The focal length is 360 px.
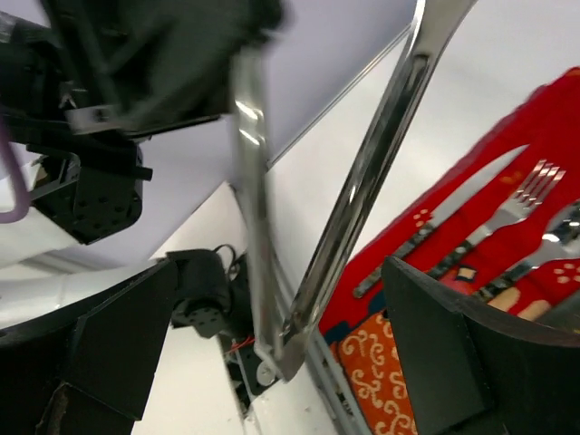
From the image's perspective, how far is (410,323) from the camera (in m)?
0.115

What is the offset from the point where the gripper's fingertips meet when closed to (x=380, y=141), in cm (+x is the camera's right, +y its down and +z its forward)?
(4.2, -5.2, 0.1)

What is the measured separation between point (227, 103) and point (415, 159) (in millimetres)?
344

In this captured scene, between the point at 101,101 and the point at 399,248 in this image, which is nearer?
the point at 101,101

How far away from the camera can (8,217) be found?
24.9cm

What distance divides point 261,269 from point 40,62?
17.7 centimetres

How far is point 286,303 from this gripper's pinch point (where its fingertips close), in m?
0.332

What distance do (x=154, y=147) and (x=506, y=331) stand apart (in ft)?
2.009

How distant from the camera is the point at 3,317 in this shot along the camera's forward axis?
1.127 ft

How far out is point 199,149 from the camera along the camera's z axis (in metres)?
0.631

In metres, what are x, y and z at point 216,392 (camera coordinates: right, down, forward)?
(-0.103, 0.235, 0.483)

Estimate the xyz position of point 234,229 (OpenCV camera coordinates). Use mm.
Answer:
(-97, 16, 603)

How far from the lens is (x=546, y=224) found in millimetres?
311

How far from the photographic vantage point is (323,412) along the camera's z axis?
37.5 cm

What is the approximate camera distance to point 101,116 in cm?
15.6

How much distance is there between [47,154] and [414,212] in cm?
34.6

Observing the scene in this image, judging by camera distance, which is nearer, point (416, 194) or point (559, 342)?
point (559, 342)

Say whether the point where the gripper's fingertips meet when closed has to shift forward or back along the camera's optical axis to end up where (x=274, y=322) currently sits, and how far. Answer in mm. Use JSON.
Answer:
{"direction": "forward", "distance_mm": 32}

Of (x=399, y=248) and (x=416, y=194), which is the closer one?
(x=399, y=248)

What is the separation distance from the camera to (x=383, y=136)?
150 millimetres

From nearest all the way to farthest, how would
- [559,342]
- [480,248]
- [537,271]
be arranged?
[559,342], [537,271], [480,248]

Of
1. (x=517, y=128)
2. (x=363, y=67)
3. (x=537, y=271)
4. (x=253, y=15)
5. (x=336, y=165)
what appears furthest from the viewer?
(x=363, y=67)

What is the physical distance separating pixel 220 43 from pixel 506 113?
15.47 inches

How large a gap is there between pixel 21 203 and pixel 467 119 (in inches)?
17.49

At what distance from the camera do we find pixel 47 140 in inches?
9.17

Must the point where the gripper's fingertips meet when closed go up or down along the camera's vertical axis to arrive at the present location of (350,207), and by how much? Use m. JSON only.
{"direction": "up", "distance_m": 0.025}

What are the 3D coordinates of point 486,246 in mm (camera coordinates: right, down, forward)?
(185, 25, 338)
